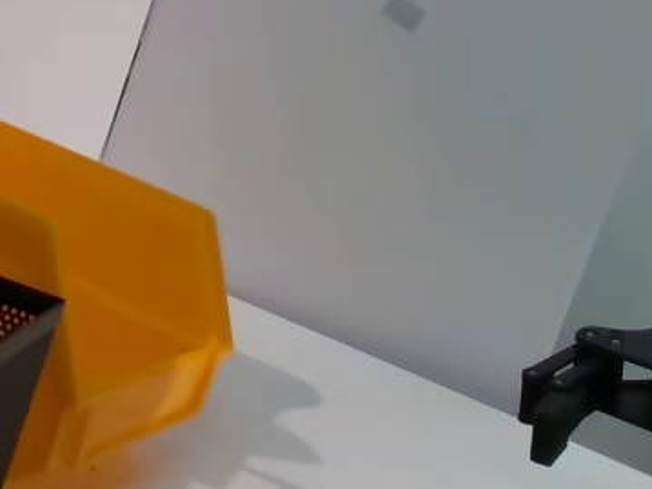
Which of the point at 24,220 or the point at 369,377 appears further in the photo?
the point at 369,377

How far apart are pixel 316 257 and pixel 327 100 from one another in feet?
0.413

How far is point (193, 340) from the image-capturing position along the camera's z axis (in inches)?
21.69

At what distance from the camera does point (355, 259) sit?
885mm

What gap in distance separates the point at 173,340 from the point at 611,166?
42.9 centimetres

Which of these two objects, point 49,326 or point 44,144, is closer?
point 49,326

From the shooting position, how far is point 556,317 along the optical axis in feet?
2.830

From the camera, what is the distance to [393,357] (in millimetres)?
888

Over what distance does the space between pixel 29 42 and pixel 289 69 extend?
213 millimetres

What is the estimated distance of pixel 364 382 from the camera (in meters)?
0.791

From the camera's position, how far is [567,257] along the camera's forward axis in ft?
2.808

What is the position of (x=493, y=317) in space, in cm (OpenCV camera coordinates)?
(13.1, 5.7, 87.0)

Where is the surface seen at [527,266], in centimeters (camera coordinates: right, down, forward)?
(15.7, 1.7, 86.1)

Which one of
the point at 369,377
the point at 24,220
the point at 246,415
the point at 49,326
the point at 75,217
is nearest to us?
the point at 49,326

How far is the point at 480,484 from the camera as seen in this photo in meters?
0.675

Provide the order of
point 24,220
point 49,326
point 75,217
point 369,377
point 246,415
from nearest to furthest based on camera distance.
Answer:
point 49,326
point 24,220
point 75,217
point 246,415
point 369,377

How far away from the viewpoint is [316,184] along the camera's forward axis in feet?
2.903

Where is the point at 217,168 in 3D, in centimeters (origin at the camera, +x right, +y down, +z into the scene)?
(-8.8, -6.2, 89.9)

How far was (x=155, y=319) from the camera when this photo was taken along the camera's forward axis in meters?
0.557

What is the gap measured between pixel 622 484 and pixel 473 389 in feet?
0.487

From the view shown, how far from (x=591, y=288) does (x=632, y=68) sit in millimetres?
1934

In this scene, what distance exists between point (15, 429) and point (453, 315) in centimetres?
53.8
